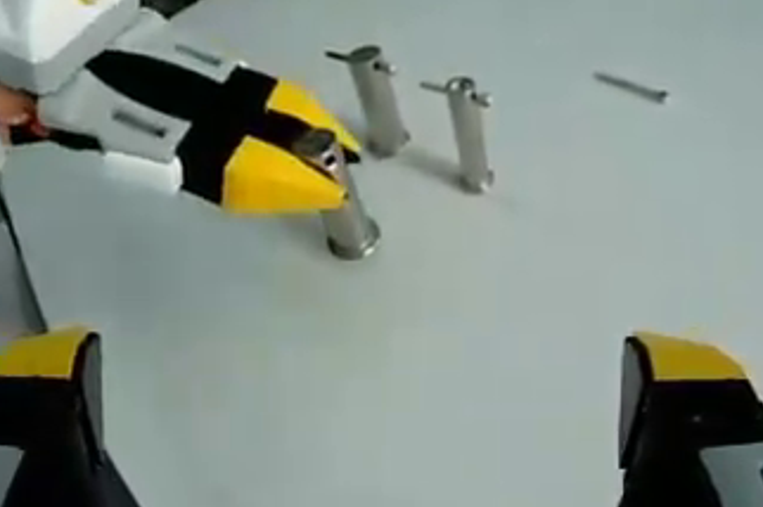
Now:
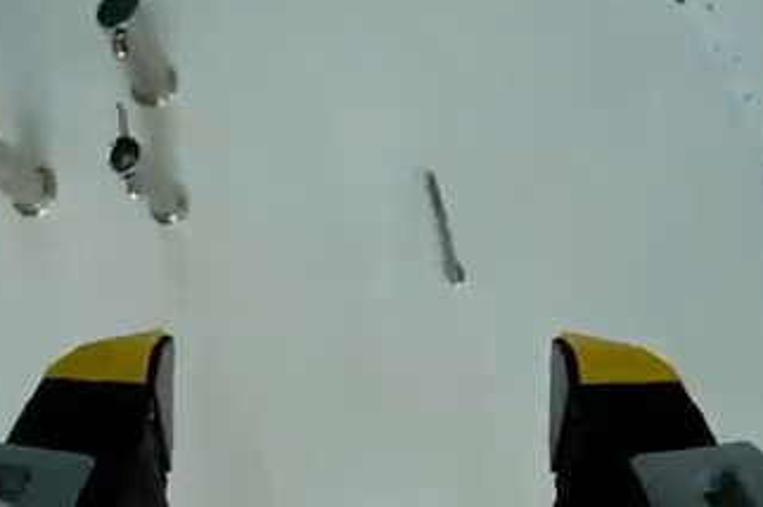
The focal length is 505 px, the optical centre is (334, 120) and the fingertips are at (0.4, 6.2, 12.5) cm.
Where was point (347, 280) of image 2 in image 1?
[615, 137]
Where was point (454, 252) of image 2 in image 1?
[649, 90]
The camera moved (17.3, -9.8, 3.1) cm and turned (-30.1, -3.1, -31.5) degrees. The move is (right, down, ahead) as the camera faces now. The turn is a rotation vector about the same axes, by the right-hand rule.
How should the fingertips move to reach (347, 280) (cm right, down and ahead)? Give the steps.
Same point in image 1: (615, 137)
Lens distortion: too large to triangulate
Depth by eye ≈ 20.7 cm
Right of the camera ≈ 0.5 cm
Down from the camera ≈ 6.8 cm
Offset = (right, down, depth) − fingertips = (0.5, 6.8, 20.7) − (0.4, 6.2, 12.5) = (0.1, 0.6, 8.2) cm
Would the fingertips close on that exact spot? no
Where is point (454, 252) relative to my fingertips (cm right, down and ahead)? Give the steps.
Same point in image 1: (649, 90)
Lens distortion: too large to triangulate
Depth by eye ≈ 21.3 cm
Right of the camera ≈ 5.3 cm
Down from the camera ≈ 5.9 cm
Offset = (right, down, depth) − fingertips = (5.3, 5.9, 21.3) − (0.4, 6.2, 12.5) = (4.9, -0.3, 8.8) cm
Would the fingertips close on that exact spot? no
